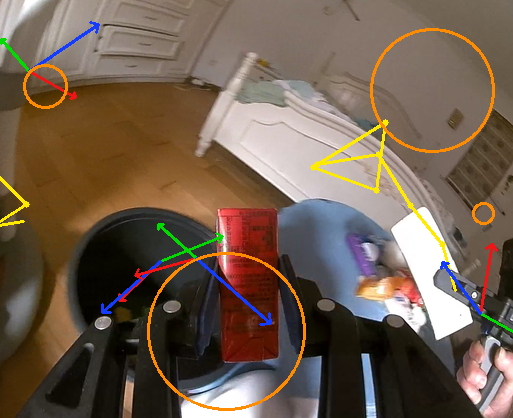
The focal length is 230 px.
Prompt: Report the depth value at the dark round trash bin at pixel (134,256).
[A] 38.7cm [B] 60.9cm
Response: [A] 38.7cm

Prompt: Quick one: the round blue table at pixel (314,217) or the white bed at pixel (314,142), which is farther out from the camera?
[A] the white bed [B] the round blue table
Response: [A] the white bed

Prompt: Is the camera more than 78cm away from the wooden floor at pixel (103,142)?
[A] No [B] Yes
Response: [B] Yes

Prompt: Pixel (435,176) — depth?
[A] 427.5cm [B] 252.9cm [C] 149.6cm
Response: [B] 252.9cm

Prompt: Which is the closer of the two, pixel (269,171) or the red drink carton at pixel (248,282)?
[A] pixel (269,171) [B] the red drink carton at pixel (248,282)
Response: [B] the red drink carton at pixel (248,282)

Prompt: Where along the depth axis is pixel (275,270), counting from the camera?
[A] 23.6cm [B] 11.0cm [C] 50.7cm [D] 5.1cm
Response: [B] 11.0cm

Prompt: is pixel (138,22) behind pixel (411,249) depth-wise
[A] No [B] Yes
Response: [B] Yes

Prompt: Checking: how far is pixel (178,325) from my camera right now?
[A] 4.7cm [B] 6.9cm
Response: [B] 6.9cm

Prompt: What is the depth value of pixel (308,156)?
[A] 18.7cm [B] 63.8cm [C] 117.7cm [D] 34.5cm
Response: [C] 117.7cm

